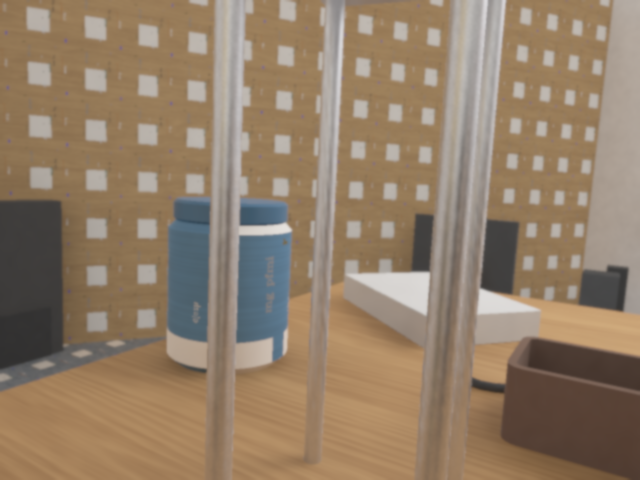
From where the picture was taken, the box located at (409, 307) is about 44.1 cm away.
The jar located at (253, 289) appears at a camera distance of 33.8 cm.
In camera coordinates, the spot at (352, 14) has a depth of 314.9 cm.
Compared with the spot at (246, 351), the spot at (612, 263) is farther from the lens by 365.7 cm.
In this image, the depth of the spot at (453, 192) is roughly 12.4 cm.
